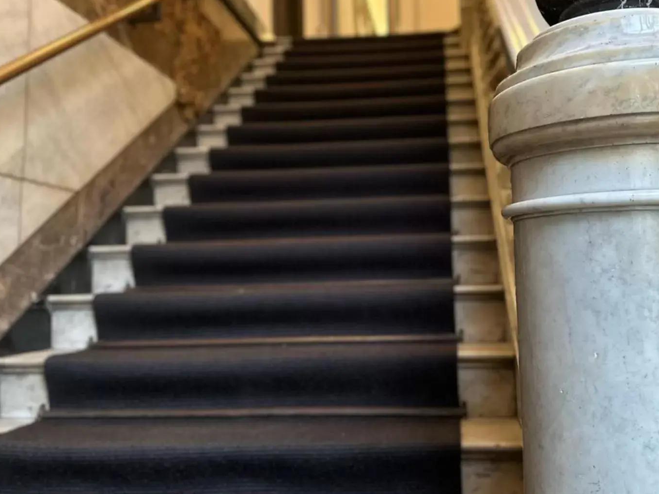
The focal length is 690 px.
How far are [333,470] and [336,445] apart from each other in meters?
0.05

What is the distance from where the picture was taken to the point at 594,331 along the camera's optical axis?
79 centimetres

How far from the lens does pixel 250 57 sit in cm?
464

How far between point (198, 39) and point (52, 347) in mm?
1905

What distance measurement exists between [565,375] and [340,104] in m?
2.85

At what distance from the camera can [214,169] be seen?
10.4 ft

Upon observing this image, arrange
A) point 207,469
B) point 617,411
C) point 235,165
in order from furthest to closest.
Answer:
1. point 235,165
2. point 207,469
3. point 617,411

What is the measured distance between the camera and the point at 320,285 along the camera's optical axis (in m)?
2.22

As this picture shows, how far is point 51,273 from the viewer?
2318 millimetres

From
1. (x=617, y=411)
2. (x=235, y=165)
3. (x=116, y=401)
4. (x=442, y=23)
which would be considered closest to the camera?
(x=617, y=411)

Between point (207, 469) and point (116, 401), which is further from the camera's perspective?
point (116, 401)

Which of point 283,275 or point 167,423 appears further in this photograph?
point 283,275

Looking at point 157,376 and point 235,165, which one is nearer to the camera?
point 157,376

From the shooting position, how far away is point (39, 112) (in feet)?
7.42

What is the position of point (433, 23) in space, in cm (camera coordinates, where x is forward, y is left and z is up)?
(714, -111, 239)

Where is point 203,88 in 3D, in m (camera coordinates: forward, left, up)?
(3.70, 0.67, 0.85)

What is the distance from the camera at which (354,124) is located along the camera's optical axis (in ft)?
10.6

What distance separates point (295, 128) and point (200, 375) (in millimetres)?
1706

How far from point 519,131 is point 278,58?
13.1 feet

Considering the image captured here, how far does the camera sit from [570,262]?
0.81m

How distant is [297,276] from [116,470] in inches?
35.7

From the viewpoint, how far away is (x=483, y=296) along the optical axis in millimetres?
1992

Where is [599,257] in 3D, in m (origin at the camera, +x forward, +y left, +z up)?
(0.78, -0.31, -0.01)
